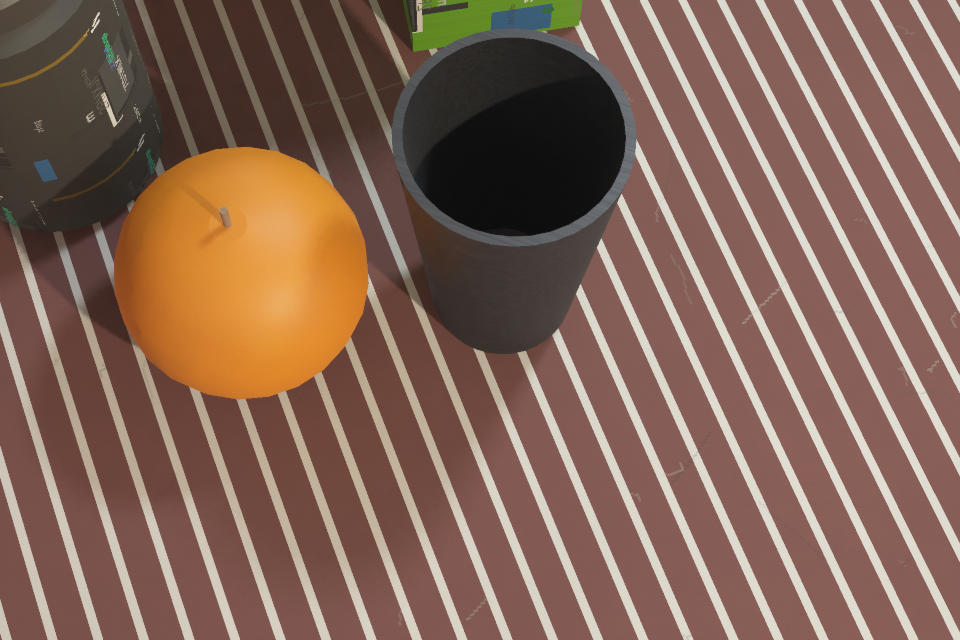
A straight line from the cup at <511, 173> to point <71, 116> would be 0.142 m long.
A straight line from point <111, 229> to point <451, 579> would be 0.172 m long.
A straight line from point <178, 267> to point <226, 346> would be 0.028 m long.
